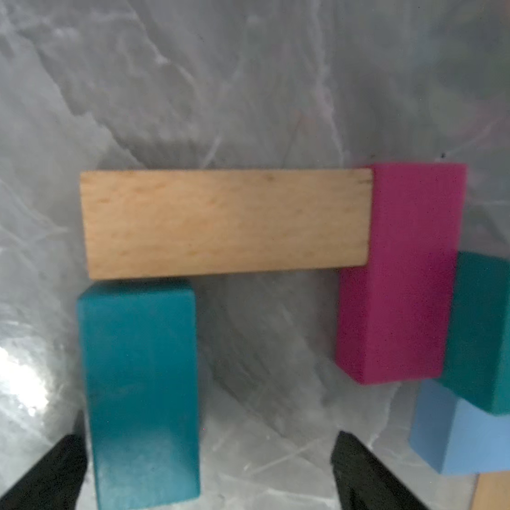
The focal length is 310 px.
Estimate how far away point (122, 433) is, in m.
0.078
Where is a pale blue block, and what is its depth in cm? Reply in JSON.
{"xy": [500, 436], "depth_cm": 9.7}
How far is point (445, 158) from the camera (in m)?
0.094
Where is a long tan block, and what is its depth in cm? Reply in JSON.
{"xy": [226, 222], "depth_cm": 7.4}
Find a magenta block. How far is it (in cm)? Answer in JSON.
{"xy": [402, 238], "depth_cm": 8.1}
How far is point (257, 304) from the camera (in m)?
0.093
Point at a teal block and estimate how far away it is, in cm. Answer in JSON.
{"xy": [140, 393], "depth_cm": 7.7}
